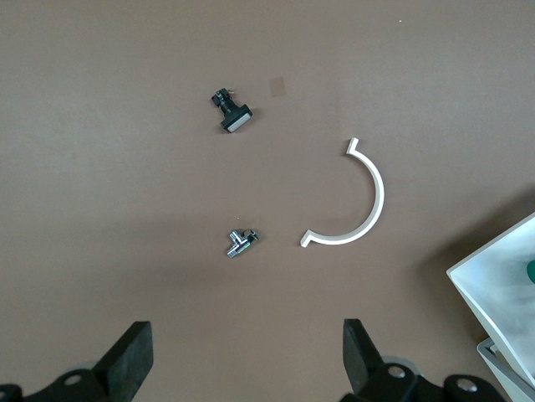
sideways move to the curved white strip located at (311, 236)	Right by 8 cm.
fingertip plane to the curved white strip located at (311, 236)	38 cm.
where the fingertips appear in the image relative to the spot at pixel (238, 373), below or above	Above.
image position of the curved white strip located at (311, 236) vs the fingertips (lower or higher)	Higher.
